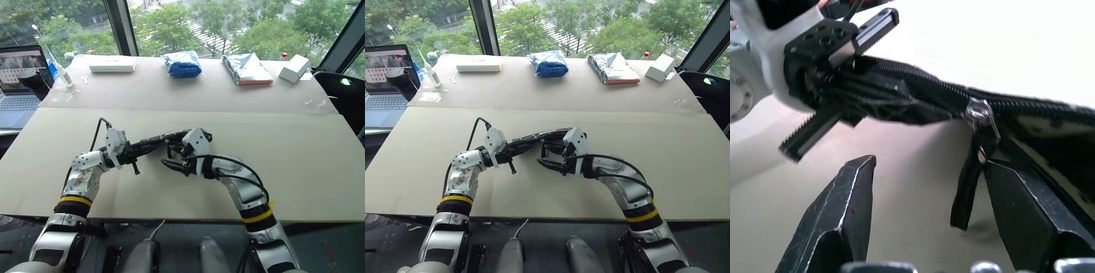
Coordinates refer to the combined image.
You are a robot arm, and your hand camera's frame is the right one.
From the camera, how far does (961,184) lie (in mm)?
111

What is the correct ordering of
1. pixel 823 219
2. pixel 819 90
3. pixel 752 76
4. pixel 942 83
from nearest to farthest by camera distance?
1. pixel 823 219
2. pixel 942 83
3. pixel 819 90
4. pixel 752 76

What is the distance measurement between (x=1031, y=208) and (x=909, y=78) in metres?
0.07

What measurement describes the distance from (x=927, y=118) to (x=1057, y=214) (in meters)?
0.07

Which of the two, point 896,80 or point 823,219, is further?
point 896,80

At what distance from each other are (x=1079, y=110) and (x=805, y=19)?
143 millimetres

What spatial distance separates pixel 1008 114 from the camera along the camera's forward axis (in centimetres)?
9.0

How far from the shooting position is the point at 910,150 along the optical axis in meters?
0.19

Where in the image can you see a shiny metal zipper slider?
[982,111]

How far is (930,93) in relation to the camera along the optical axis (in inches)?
4.26

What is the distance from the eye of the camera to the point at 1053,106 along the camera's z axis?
0.267 ft

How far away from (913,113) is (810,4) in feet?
0.28

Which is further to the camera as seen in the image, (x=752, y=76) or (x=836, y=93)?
(x=752, y=76)

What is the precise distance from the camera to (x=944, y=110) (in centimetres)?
10.7

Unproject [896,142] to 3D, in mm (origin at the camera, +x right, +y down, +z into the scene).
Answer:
(-13, 6, 203)

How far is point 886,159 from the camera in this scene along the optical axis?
19.1cm

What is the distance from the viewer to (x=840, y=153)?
0.669 ft

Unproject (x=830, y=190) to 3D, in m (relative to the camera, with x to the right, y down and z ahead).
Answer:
(-0.024, 0.016, 0.069)
